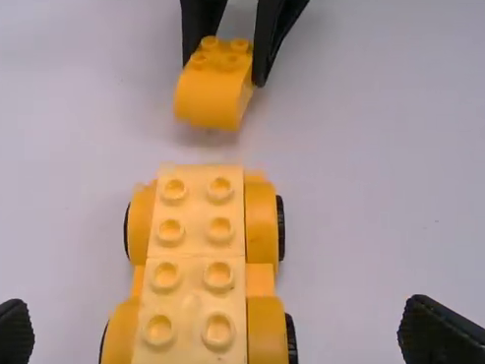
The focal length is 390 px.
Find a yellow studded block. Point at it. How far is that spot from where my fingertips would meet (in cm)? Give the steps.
Where the fingertips would meet: pixel (217, 319), depth ≈ 9.5 cm
Yellow studded block: pixel (213, 90), depth ≈ 17.6 cm
Forward = object depth - fingertip depth = 17.6 - 9.5 = 8.1 cm
Right of the fingertips ≈ -0.1 cm
Down from the fingertips ≈ -7.6 cm
Straight-line distance = √(forward² + right² + down²) = √(8.1² + (-0.1)² + (-7.6)²) = 11.1 cm
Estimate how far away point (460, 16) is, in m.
0.252
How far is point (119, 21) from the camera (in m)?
0.284
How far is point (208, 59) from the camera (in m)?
0.186
